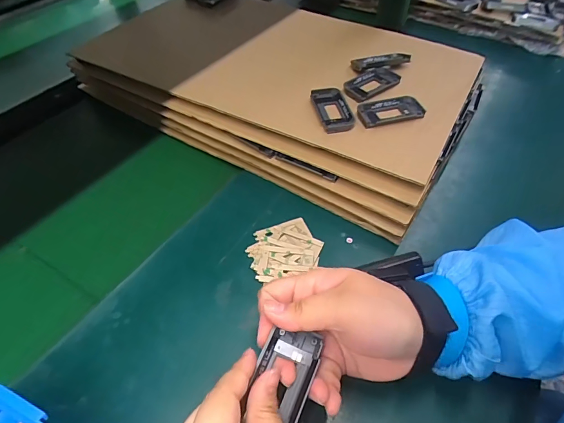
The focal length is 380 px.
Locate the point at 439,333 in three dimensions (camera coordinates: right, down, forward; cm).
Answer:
(10.3, 7.9, 23.8)

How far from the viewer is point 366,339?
23.7 cm

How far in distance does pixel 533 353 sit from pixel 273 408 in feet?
0.631

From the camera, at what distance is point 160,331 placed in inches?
12.94

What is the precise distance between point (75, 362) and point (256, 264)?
0.550 feet

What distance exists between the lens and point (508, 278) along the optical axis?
26.4cm

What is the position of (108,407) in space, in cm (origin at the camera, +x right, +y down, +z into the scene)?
(-13.1, 14.9, 29.3)

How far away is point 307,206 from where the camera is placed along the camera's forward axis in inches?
16.55

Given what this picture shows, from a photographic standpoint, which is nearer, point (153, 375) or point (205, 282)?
point (153, 375)

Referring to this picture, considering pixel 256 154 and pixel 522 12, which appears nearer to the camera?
pixel 256 154

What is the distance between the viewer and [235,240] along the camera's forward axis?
0.391 meters

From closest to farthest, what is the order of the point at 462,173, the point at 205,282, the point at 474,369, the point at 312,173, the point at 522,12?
1. the point at 474,369
2. the point at 205,282
3. the point at 312,173
4. the point at 462,173
5. the point at 522,12

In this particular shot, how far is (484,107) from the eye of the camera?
54.0 cm

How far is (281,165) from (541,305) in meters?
0.275

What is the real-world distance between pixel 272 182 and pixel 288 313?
218 millimetres

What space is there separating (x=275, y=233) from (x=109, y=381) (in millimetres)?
192

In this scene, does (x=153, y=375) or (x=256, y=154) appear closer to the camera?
(x=153, y=375)

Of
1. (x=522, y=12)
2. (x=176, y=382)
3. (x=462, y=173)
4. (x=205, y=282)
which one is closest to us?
(x=176, y=382)

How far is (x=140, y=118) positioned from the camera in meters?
0.523

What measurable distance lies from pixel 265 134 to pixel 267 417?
0.294m

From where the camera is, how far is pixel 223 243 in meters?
0.389

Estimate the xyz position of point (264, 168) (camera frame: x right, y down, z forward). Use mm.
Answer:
(-19, -50, 438)

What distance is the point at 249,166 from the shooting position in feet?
1.488
